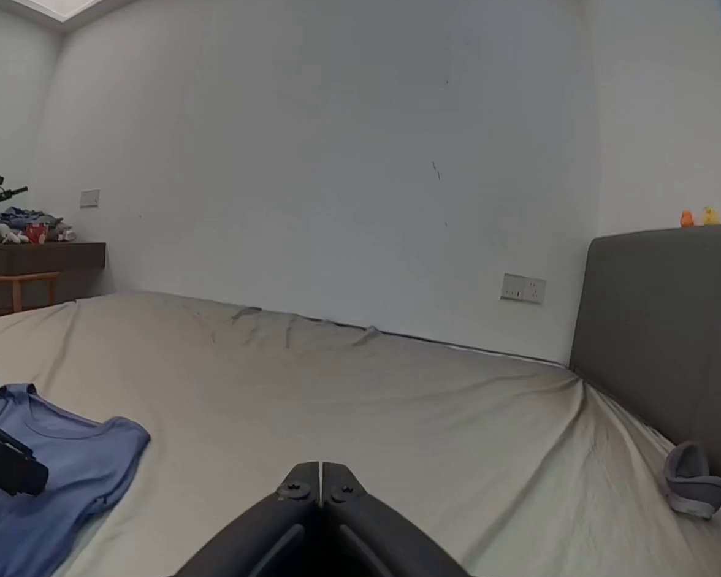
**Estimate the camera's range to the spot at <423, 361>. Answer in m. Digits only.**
1.019

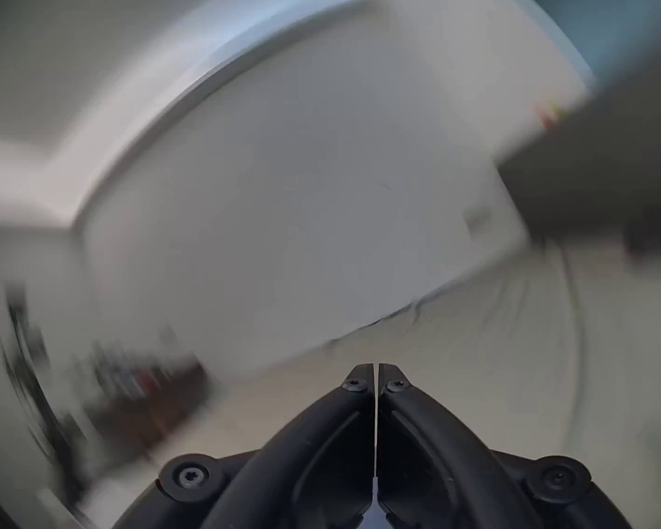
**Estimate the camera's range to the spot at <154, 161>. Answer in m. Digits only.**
1.620

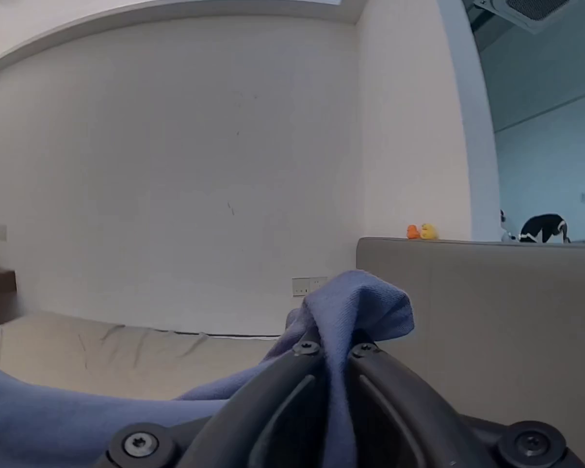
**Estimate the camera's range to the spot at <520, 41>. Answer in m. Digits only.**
2.236

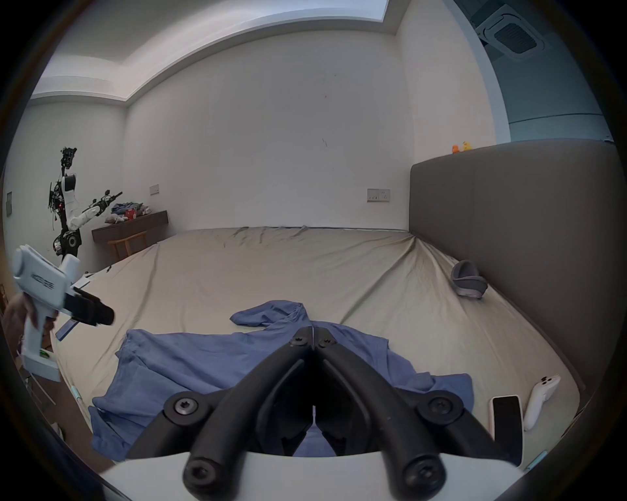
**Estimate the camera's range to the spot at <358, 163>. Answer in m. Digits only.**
1.245

